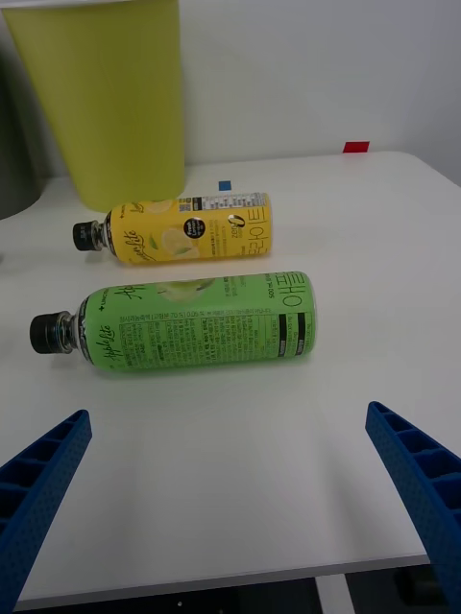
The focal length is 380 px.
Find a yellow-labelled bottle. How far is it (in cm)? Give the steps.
Location: (187, 230)
Edges: (74, 238), (270, 222)
Size in the image = √((270 - 74)² + (238 - 222)²) = 197 px
Actual size ≈ 20.2 cm
Distance from the camera = focal length × actual size / size in the image = 380 × 20.2 / 197 = 39.0 cm
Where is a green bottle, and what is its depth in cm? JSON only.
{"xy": [198, 320], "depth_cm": 25.4}
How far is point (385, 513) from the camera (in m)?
0.204
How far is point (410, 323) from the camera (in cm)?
31.9
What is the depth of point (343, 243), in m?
0.427
